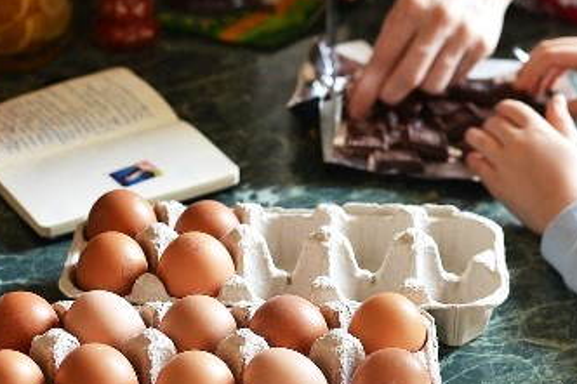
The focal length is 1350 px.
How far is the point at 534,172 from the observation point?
132 centimetres

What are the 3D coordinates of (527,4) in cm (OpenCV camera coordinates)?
(32, -26, 182)

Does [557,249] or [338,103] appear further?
[338,103]

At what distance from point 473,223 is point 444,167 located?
0.19m

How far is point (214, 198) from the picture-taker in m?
1.42

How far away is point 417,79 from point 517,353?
41 cm

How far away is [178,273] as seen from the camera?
115 centimetres

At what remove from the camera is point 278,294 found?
1.19 meters

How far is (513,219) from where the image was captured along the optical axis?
136cm

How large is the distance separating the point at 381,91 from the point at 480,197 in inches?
7.0

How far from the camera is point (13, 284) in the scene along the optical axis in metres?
1.27

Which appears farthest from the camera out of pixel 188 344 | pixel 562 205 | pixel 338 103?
pixel 338 103

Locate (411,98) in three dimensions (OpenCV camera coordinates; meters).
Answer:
(0.14, -0.11, 1.51)

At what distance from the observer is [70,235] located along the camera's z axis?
1343mm

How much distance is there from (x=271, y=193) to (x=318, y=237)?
0.76ft

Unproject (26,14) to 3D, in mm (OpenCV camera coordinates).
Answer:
(-315, -214, 1634)

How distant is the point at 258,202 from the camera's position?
4.60ft

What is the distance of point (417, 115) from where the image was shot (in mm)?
1487

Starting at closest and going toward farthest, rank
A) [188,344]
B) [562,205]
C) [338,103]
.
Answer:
[188,344] < [562,205] < [338,103]

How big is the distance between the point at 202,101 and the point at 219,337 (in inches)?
23.3

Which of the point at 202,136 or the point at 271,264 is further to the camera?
the point at 202,136

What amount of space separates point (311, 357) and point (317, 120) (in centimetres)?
53

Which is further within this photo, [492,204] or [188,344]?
[492,204]
